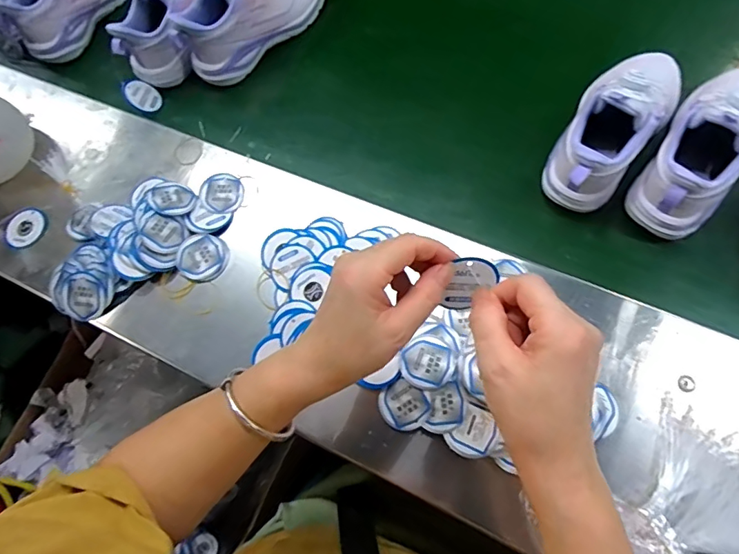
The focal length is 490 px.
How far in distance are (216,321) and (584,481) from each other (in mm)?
357

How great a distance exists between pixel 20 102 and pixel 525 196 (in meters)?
0.624

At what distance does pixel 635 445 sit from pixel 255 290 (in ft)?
1.202

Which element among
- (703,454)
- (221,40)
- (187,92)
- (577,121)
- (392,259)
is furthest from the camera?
(187,92)

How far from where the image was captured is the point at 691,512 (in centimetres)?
37.9

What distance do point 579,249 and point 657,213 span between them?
0.261 feet

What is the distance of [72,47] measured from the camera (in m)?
0.640

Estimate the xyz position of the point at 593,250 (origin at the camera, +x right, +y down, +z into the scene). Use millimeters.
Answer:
(234, -29, 507)

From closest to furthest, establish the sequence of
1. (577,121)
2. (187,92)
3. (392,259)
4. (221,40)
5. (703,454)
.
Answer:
1. (392,259)
2. (703,454)
3. (577,121)
4. (221,40)
5. (187,92)

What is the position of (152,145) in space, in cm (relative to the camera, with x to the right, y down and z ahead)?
(-26.0, -15.8, 58.0)

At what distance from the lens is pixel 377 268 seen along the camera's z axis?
0.984 feet

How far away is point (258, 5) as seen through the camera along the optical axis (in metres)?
0.569

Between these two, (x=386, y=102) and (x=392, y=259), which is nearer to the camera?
(x=392, y=259)

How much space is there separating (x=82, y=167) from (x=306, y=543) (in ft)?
1.552

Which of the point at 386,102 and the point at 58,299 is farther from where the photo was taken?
the point at 386,102

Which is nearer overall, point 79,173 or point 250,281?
point 250,281

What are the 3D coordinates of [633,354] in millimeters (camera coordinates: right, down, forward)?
(237, 68, 442)

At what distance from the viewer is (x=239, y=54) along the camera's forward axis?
588 mm

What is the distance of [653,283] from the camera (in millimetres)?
484

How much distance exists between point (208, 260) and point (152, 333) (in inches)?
3.47

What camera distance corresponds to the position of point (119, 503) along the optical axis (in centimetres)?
33.6

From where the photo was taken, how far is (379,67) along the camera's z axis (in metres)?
0.586

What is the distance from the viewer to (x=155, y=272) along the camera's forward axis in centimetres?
51.2
